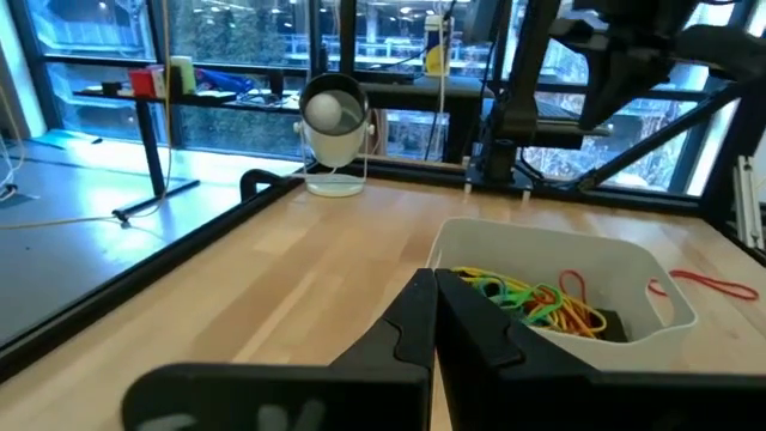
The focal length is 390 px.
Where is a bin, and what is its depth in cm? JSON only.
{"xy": [624, 271], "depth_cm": 37.3}
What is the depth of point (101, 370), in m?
0.300
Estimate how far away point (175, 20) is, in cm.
335.5
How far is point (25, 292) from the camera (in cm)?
194.6
